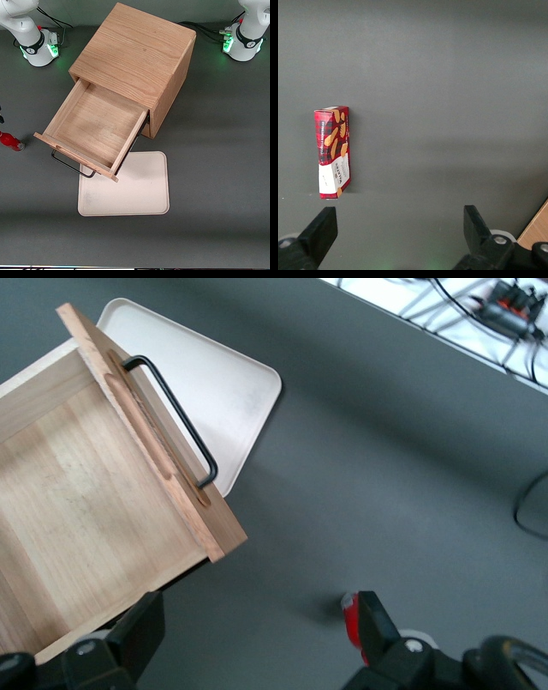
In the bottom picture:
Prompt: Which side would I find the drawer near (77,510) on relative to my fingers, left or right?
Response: Pretty sure it's left.

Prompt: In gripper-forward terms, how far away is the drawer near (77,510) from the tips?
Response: I'd say 26.1 cm.

